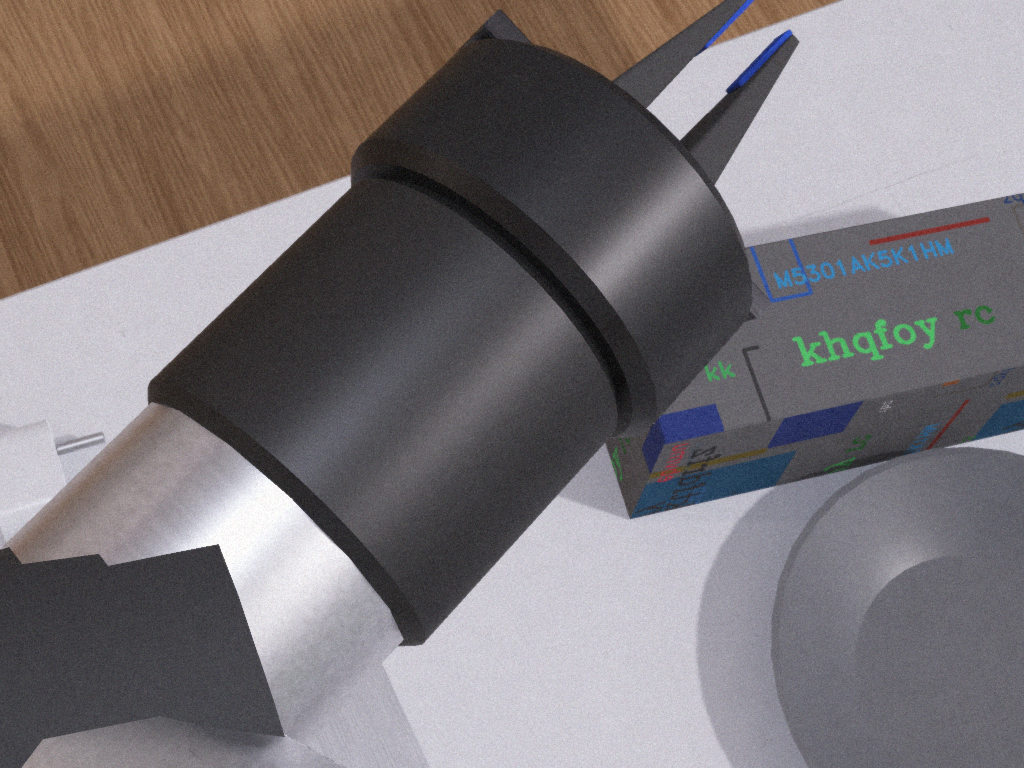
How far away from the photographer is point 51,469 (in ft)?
2.042

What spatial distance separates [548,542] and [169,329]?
0.169 m

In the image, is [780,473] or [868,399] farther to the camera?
[780,473]

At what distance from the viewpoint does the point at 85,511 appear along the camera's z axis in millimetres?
315

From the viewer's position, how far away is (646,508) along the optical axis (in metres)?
0.656

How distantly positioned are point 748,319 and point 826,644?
0.293 metres

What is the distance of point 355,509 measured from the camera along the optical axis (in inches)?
12.27

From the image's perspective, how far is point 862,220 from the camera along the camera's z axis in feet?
2.405

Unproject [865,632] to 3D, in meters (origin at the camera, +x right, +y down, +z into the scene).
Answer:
(0.132, 0.093, 0.650)

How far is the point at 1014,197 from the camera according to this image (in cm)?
65.7

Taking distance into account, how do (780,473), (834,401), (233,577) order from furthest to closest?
(780,473)
(834,401)
(233,577)

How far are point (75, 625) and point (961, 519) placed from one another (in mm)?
446

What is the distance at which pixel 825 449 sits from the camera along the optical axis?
651 mm

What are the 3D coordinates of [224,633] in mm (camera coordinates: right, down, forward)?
(-49, 42, 295)

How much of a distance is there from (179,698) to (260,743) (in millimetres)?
16

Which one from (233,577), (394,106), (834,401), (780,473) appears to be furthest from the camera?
(394,106)

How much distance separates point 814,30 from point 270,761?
0.567 meters

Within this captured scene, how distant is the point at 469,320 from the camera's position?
1.060 ft

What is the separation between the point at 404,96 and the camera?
171.3cm

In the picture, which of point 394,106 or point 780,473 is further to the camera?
point 394,106

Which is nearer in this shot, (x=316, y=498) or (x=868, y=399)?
(x=316, y=498)

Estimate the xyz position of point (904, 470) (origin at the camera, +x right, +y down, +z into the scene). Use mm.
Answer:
(149, 33, 659)

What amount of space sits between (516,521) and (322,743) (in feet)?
0.987
